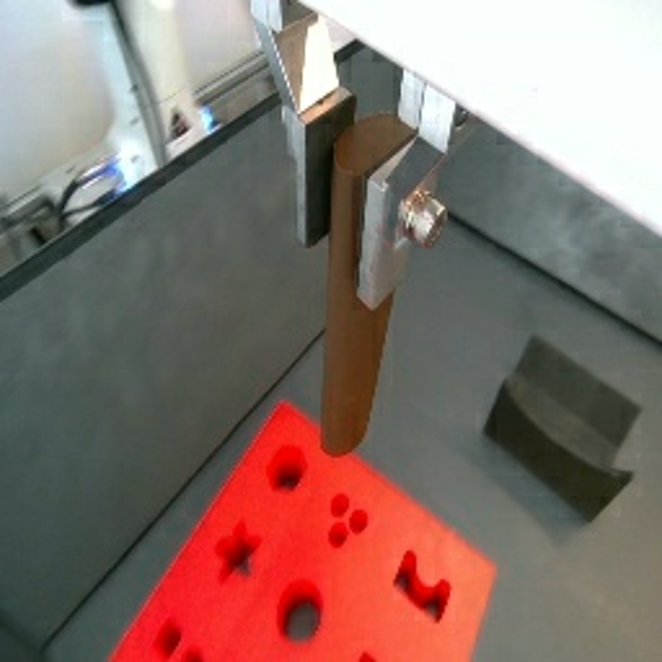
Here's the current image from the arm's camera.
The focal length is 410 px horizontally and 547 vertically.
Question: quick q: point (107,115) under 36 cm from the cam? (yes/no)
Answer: no

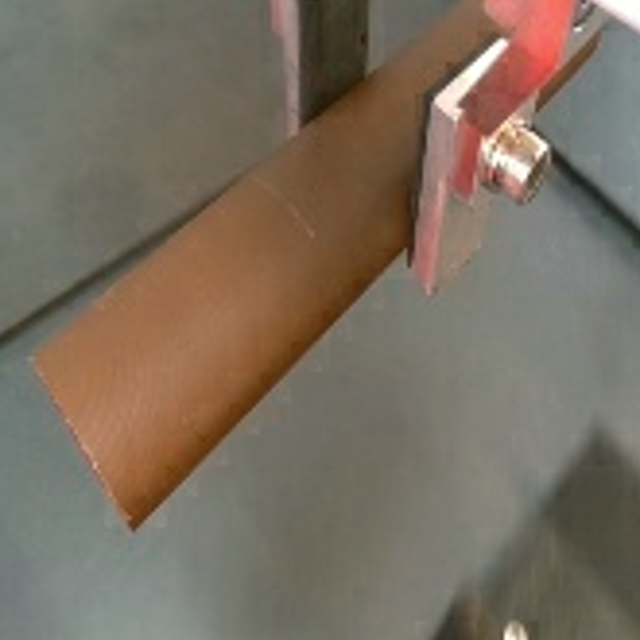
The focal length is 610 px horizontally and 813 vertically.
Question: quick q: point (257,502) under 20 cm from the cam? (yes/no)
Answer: no

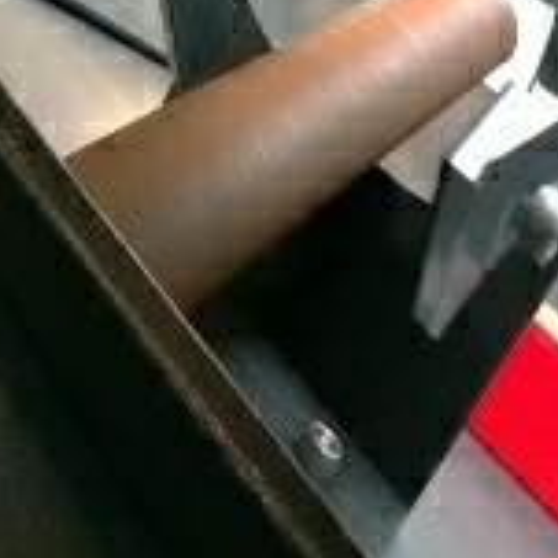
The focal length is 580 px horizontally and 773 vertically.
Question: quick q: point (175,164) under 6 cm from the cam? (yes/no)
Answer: no

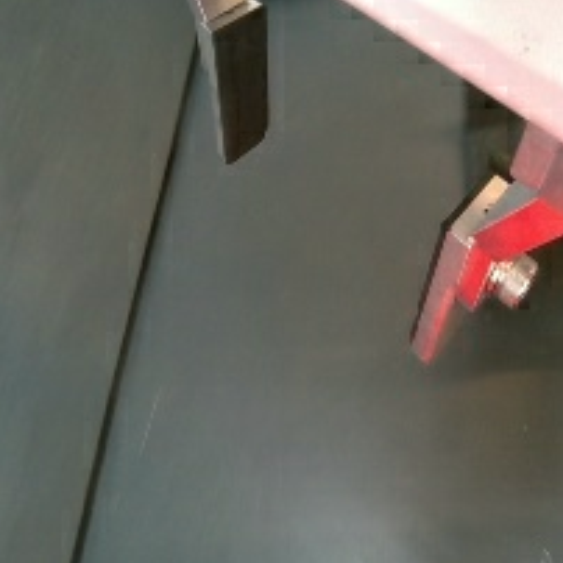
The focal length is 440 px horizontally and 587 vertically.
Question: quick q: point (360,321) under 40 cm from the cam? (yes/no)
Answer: yes

